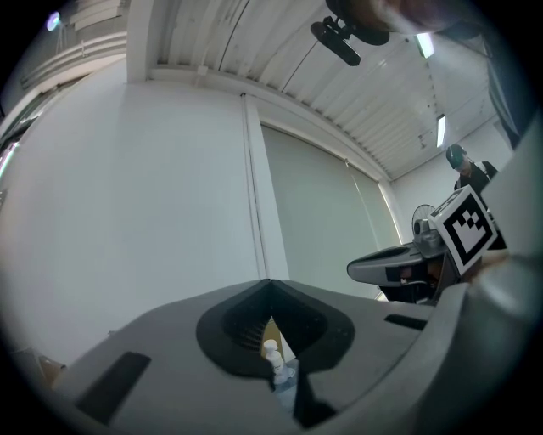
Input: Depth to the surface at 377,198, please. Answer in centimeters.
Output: roughly 224.3 centimeters
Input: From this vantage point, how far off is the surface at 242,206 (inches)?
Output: roughly 22.5 inches
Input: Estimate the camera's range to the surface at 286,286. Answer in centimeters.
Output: roughly 9.3 centimeters
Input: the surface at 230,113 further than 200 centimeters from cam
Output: no
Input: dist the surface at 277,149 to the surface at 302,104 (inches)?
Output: roughly 32.7 inches
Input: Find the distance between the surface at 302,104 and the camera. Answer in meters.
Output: roughly 1.289 meters
